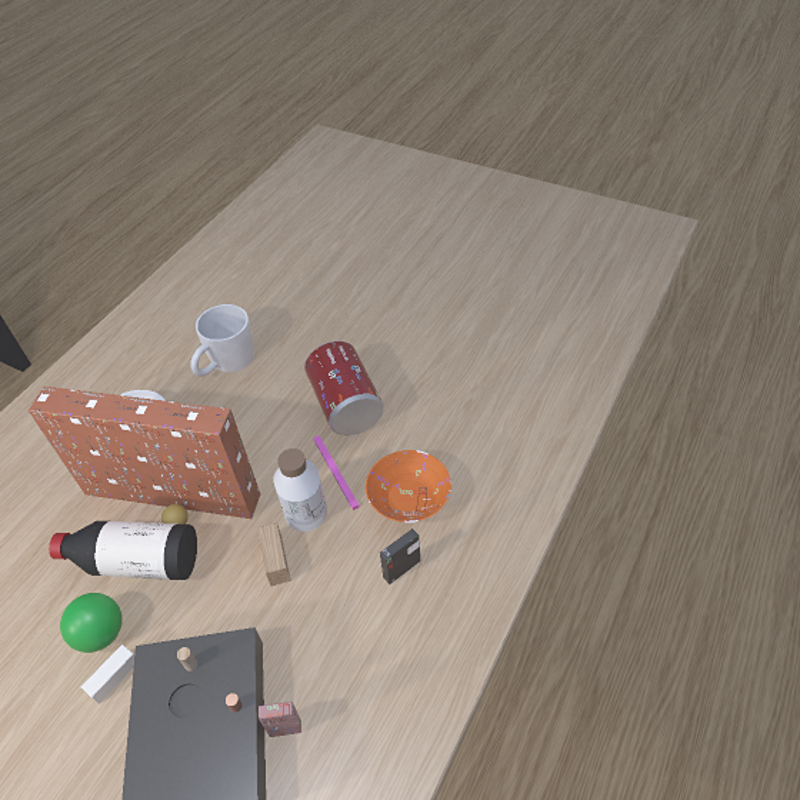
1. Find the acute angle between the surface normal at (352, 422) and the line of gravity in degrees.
90
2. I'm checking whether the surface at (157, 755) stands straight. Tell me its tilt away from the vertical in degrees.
90
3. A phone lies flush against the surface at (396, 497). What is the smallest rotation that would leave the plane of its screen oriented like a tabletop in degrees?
2
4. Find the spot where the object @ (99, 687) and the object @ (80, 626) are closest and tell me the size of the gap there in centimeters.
1.1
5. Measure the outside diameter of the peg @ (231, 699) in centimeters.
1.2
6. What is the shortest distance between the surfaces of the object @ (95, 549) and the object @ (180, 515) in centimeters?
0.9
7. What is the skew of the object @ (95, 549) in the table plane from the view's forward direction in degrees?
82
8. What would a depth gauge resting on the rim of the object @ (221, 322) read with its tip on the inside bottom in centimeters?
5.9
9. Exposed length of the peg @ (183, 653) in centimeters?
2.9
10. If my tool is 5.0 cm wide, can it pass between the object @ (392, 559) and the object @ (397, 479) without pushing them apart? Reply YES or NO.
NO
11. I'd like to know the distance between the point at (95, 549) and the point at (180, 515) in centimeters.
10.1
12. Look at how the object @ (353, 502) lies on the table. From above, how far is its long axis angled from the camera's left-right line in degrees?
63
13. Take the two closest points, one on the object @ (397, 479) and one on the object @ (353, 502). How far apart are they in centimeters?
2.2
